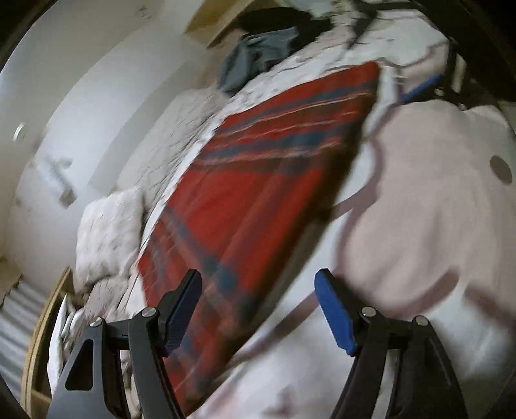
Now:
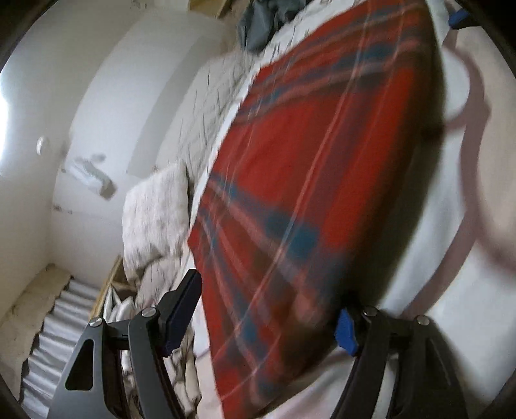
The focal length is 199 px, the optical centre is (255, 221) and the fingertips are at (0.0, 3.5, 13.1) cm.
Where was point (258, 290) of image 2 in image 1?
[194, 312]
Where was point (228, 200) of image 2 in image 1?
[177, 237]
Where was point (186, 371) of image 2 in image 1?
[131, 380]
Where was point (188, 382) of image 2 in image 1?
[133, 390]
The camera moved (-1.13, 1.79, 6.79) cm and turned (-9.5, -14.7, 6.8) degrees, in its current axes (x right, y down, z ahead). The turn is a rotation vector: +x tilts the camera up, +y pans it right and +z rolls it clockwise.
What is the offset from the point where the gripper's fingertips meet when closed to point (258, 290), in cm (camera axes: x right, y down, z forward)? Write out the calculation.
In image 1: (194, 312)
Lens distortion: too large to triangulate
Depth by eye: about 15.3 cm
Right of the camera: about 0.2 cm
Down from the camera: about 5.6 cm
Offset = (right, down, depth) - fingertips = (0.2, 5.6, 15.3) - (0.0, 3.5, 13.1) = (0.2, 2.1, 2.2) cm
Is that point where the fingertips would close? no
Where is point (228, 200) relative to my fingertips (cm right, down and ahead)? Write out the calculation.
In image 1: (177, 237)
Lens distortion: too large to triangulate
Depth by eye: about 30.0 cm
Right of the camera = (x - centre x) * depth / focal length = (228 - 255) * 30.0 / 199 = -4.1 cm
Down from the camera = (y - centre y) * depth / focal length = (200 - 221) * 30.0 / 199 = -3.2 cm
Offset = (right, down, depth) - fingertips = (-4.1, -3.2, 30.0) - (0.0, 3.5, 13.1) = (-4.1, -6.7, 16.9) cm
Is that point where the fingertips would close? no
